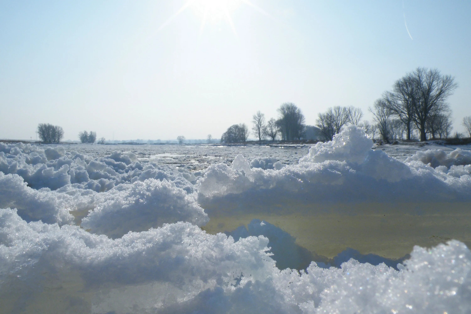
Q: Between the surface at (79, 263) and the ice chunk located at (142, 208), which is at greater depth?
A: The ice chunk located at (142, 208).
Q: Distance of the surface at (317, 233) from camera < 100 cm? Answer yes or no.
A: Yes.
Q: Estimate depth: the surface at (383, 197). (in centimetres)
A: 89.0 cm.
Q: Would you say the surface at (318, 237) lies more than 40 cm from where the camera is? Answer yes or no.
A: Yes.
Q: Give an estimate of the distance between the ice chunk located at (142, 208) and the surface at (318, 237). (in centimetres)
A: 45.3 cm.
